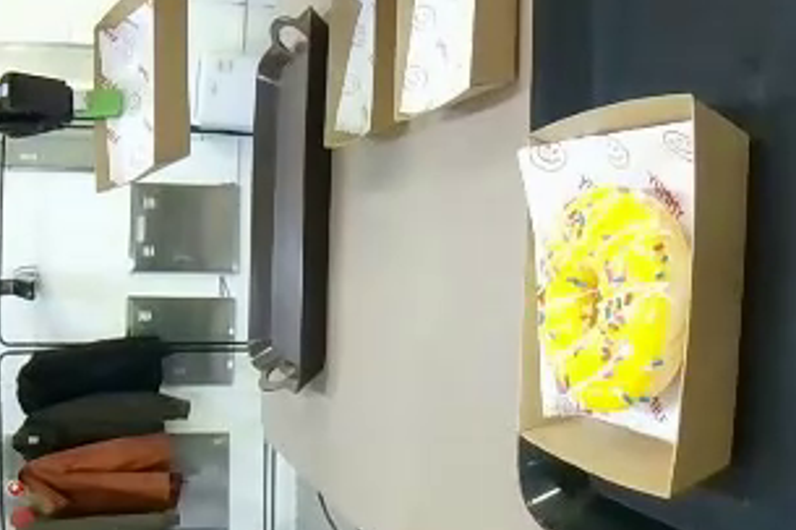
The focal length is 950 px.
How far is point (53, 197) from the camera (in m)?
3.983
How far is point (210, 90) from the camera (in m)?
4.190
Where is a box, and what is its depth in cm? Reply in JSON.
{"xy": [617, 452], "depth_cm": 37.5}
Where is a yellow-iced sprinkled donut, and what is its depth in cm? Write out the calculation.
Location: (617, 262)
Opposite edges: (614, 189), (614, 411)
Size in pixels = 411 − 189 = 222 px
Real size ≈ 8.9 cm
Depth = focal length × real size ÷ size in pixels = 950 × 8.9 ÷ 222 = 38.1 cm
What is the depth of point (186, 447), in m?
4.319
